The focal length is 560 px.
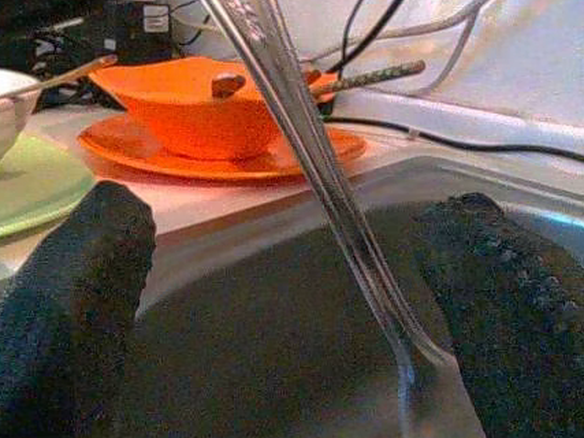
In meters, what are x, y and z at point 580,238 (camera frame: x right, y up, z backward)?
(0.189, -0.012, -0.377)

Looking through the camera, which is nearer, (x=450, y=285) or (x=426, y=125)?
(x=450, y=285)

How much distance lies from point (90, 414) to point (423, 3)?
1.659ft

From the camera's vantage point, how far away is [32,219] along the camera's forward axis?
0.851 feet

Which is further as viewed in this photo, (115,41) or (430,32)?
(115,41)

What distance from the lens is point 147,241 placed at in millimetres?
102

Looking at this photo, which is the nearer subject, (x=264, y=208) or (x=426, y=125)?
(x=264, y=208)

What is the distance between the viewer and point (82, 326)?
6.7 cm

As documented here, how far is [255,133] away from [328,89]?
0.062 metres

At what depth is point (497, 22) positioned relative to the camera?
18.27 inches

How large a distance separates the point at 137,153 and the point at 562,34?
1.145 feet

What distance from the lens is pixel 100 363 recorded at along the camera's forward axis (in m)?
0.072

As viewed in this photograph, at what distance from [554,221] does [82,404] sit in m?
0.375

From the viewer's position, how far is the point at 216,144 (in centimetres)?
40.0

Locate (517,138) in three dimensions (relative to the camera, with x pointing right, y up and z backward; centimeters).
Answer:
(19.2, 6.9, -47.8)

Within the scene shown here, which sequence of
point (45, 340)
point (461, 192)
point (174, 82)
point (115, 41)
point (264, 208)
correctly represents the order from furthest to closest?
point (115, 41) → point (174, 82) → point (461, 192) → point (264, 208) → point (45, 340)

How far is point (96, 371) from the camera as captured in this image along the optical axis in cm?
7.1

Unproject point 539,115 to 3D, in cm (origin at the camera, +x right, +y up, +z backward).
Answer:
(20.9, 8.8, -47.3)

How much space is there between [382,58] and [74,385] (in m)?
0.521

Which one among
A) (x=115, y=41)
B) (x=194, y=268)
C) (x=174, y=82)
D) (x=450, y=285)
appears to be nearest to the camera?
(x=450, y=285)

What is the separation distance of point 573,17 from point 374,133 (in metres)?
0.187

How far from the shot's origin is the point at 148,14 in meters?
0.692

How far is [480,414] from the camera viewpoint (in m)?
0.084
